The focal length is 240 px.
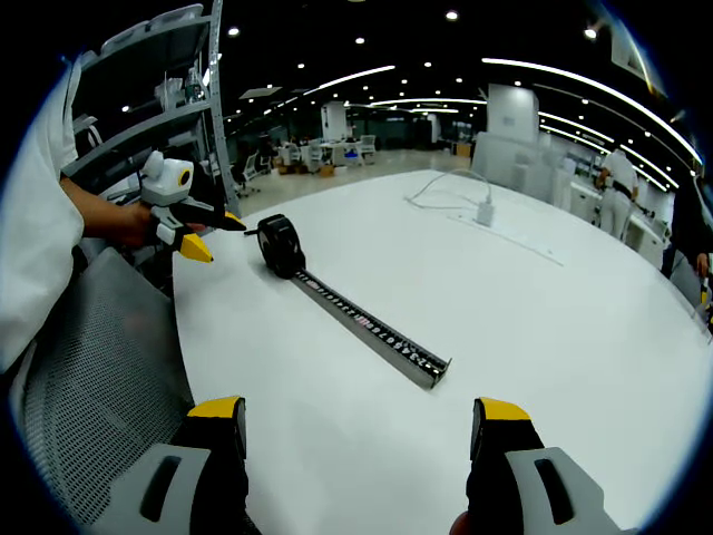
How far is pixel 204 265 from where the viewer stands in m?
0.387

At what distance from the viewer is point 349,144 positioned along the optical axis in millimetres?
4123

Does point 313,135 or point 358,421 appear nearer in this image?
point 358,421

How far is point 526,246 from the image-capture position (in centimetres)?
38.5

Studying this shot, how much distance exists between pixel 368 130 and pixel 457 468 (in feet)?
20.014

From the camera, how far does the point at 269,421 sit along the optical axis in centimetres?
16.4

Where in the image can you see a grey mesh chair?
[100, 368]

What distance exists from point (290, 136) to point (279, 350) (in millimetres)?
5832

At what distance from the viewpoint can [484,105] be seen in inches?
144.52

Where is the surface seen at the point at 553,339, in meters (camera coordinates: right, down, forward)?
(0.234, 0.068, 0.208)

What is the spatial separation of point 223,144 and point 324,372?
3.516ft

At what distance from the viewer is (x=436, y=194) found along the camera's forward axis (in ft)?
2.100

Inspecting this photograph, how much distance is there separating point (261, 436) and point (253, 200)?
3.721 meters

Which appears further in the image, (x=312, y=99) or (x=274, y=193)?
(x=312, y=99)

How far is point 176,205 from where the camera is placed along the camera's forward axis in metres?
0.267

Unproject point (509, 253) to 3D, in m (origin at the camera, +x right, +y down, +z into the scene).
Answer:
(0.273, -0.054, 0.364)

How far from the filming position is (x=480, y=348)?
0.706 ft

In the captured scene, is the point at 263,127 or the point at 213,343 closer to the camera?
the point at 213,343
